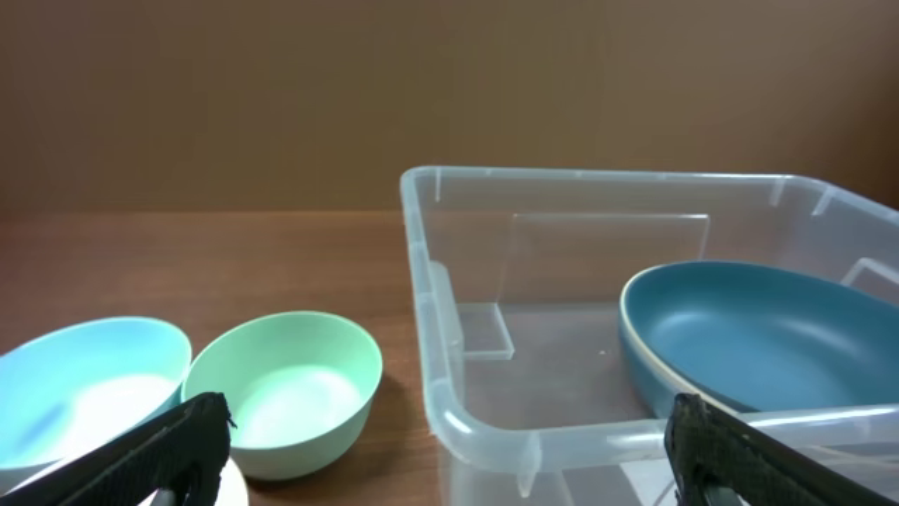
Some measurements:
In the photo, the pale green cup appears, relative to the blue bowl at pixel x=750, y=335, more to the left.
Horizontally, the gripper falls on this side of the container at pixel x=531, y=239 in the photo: left
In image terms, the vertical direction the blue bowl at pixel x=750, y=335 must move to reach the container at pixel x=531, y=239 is up.
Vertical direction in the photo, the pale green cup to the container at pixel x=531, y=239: up.
